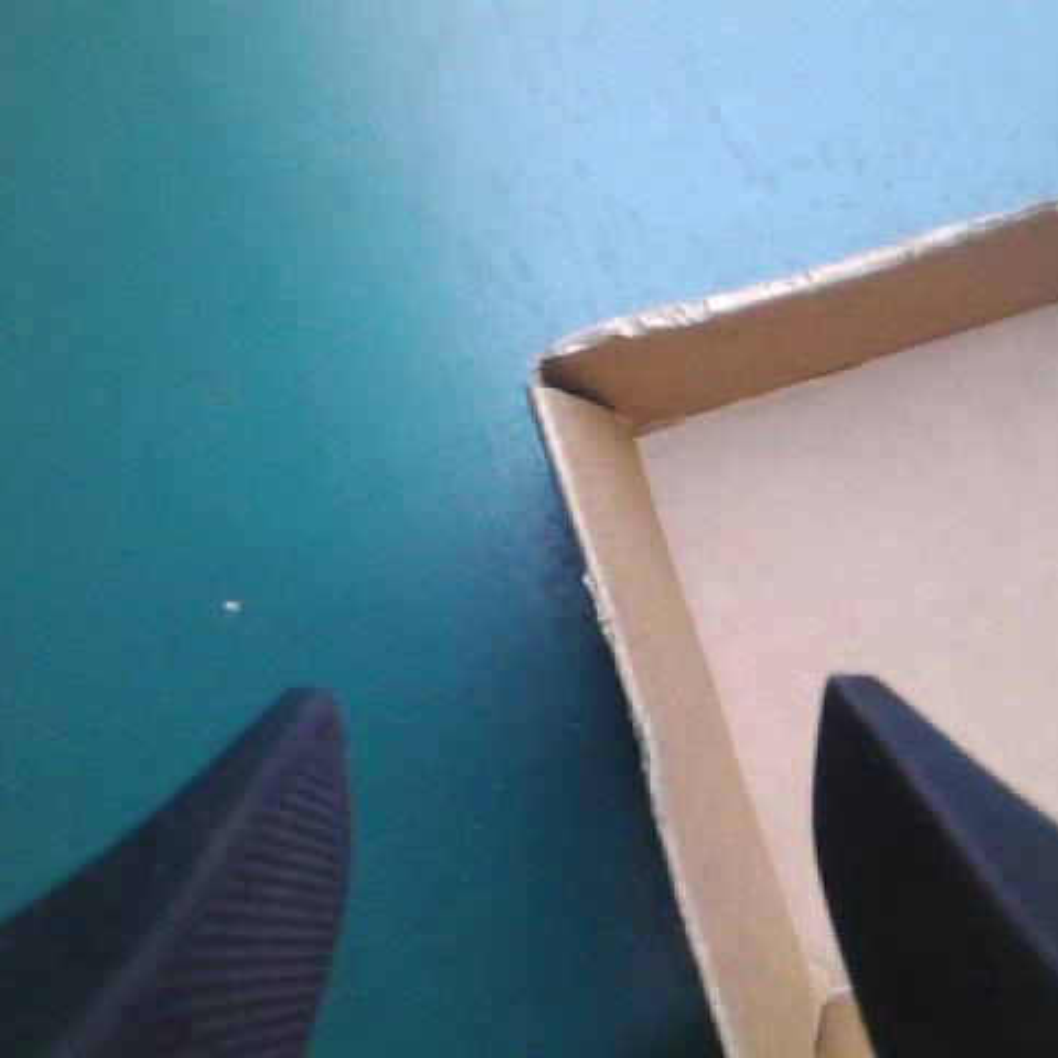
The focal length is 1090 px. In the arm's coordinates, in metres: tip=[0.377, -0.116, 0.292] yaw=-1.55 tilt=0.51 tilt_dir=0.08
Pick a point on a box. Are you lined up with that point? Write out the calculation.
Box: at (964, 463)
Spot straight below the gripper: (603, 676)
Error right in the image ≈ 0.107 m
Error up in the image ≈ 0.059 m
Image right, in the arm's axes = (cos(yaw), sin(yaw)) = (cos(-1.55), sin(-1.55)) = (0.021, -1.000)
Image up, in the arm's axes = (-sin(yaw), cos(yaw)) = (1.000, 0.021)
Move = error right × image right + error up × image up = 0.107 × (0.021, -1.000) + 0.059 × (1.000, 0.021) = (0.061, -0.106) m
New position = tip + move = (0.377, -0.116) + (0.061, -0.106) = (0.438, -0.222) m
Distance to move = √(0.061² + (-0.106)²) = 0.122 m
Lined up (within 0.02 m)? 0.122 ≥ 0.02, so no
